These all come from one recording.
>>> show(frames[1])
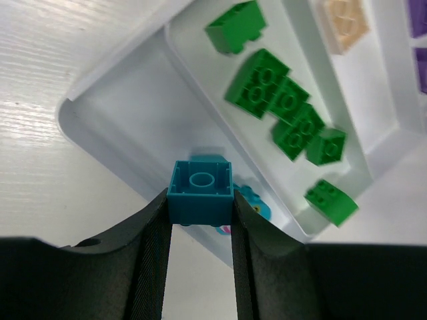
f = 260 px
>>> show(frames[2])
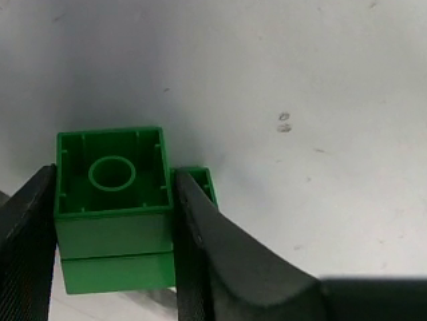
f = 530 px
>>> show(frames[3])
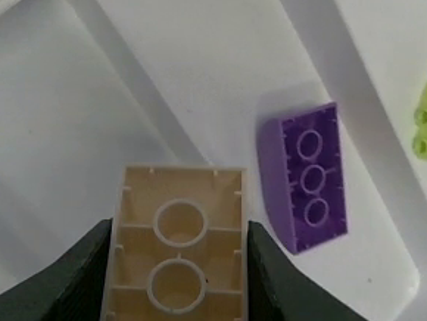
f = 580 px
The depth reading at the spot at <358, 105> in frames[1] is 28.5 cm.
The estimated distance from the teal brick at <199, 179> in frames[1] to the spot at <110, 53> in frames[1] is 11.6 cm.
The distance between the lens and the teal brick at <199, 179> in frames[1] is 14.2 cm.
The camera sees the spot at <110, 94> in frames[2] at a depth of 14.3 cm.
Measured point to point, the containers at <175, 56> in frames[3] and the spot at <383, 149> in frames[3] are 11.1 cm apart.
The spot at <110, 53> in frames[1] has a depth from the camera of 18.4 cm.
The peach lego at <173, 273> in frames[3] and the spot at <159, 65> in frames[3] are 12.7 cm apart.
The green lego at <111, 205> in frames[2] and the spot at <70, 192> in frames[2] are 1.4 cm apart.
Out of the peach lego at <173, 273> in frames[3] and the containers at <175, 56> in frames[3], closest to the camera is the peach lego.
